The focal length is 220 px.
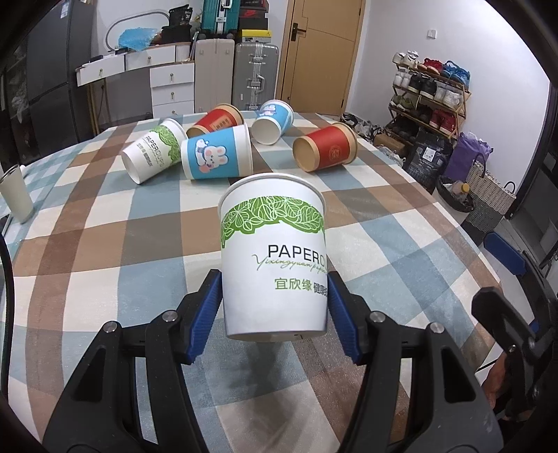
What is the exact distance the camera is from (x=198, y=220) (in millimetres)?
217

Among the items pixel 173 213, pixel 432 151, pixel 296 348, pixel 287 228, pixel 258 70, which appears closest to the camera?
pixel 287 228

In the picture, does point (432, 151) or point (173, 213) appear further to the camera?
point (432, 151)

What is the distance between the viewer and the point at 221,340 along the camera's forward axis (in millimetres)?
132

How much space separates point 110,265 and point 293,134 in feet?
1.334

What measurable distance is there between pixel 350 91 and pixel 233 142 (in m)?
2.751

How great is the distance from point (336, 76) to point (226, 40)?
1.478 meters

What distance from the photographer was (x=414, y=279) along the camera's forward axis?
0.614 ft

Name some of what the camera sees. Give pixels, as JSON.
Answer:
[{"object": "white tumbler", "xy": [16, 193]}, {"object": "green leaf band", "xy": [272, 212]}]

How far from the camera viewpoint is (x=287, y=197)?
0.113m

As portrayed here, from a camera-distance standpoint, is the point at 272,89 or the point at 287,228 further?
the point at 272,89

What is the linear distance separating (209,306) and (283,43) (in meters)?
2.418

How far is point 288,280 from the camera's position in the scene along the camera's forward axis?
89 mm

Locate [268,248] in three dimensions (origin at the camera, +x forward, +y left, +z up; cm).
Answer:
(9.7, 0.3, -1.3)

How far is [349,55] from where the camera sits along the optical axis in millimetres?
1907

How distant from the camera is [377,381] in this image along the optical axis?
4.4 centimetres

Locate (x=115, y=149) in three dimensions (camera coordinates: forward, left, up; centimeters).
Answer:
(33.1, 32.3, 14.1)

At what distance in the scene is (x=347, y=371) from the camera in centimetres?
12.0
